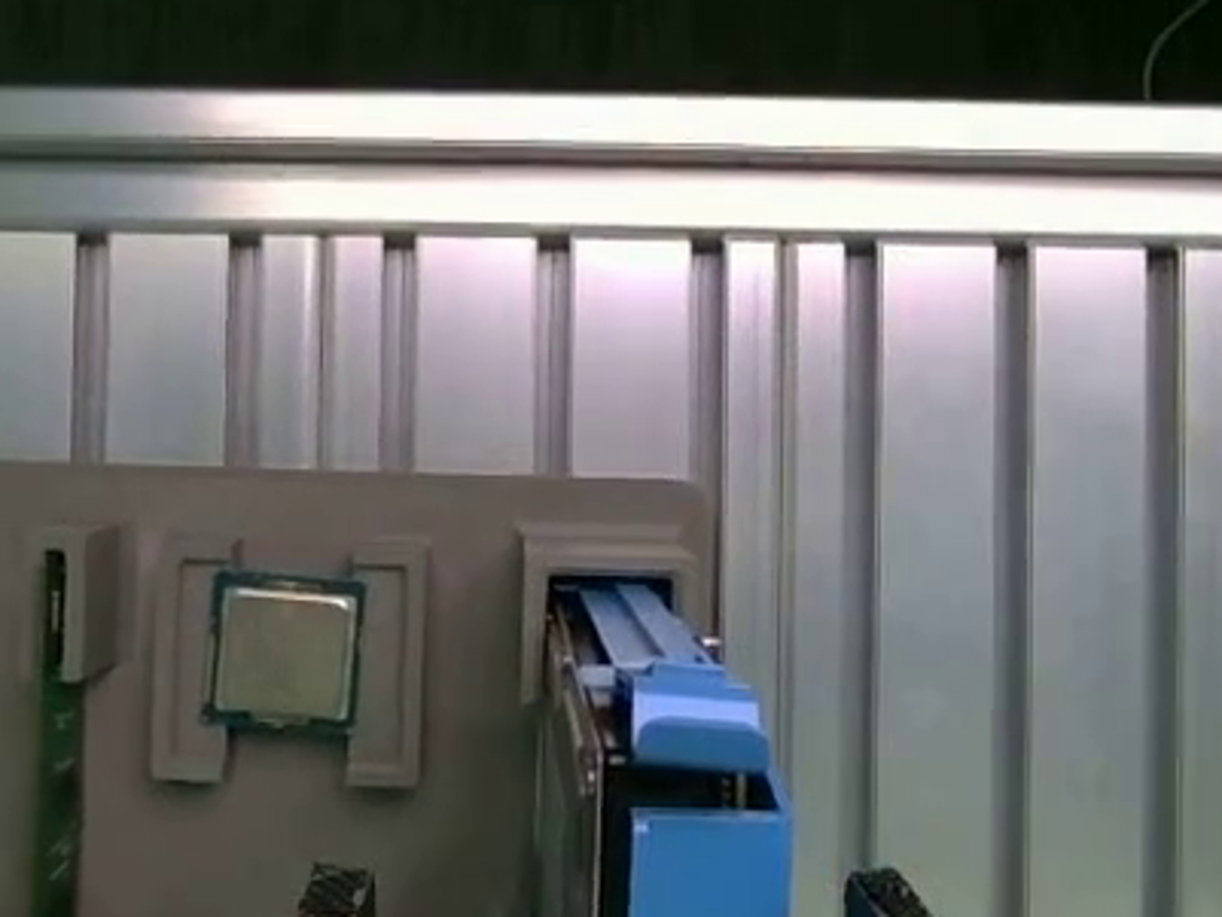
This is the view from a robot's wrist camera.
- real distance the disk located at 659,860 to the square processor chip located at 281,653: 15.5 cm
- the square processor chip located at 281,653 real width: 3.5 cm
